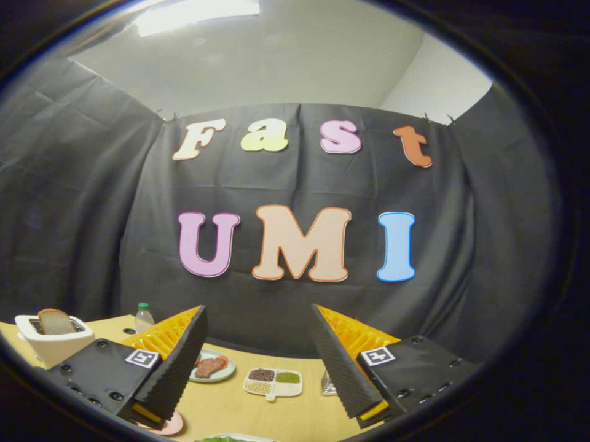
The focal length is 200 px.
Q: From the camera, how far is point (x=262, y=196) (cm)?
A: 71.2 centimeters
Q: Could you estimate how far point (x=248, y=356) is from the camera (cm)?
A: 53.5 centimeters
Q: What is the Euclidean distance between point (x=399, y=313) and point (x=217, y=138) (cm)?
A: 110.8 centimeters
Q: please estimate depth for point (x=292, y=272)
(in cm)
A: 64.7 centimeters
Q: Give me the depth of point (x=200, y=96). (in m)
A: 1.295 meters
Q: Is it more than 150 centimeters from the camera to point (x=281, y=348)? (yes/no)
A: No
